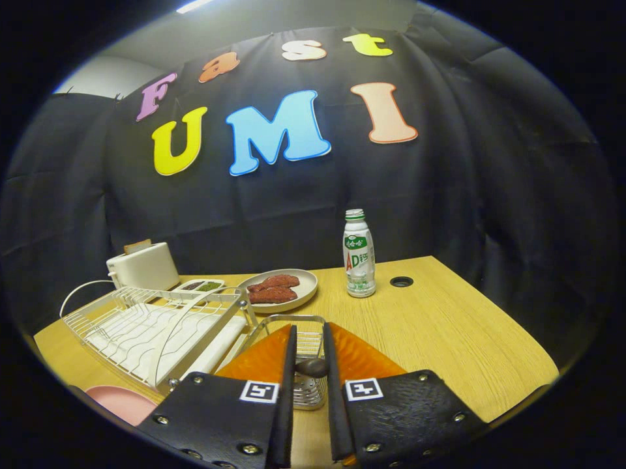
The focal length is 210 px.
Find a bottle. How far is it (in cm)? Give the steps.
Pixel: (359, 255)
Endpoints: (343, 254), (374, 252)
Apparent span = sqrt((374 - 343)^2 + (254 - 252)^2) = 31 px
Actual span: about 6.0 cm
Distance = focal length * actual span / apparent span = 210 * 6.0 / 31 = 40.6 cm
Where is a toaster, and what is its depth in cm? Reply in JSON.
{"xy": [142, 266], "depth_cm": 45.5}
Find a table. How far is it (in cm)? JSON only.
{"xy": [447, 333], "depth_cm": 24.1}
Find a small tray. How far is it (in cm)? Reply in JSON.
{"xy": [201, 285], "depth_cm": 55.3}
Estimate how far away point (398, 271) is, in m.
0.518
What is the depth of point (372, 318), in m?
0.332
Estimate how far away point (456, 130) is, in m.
0.503
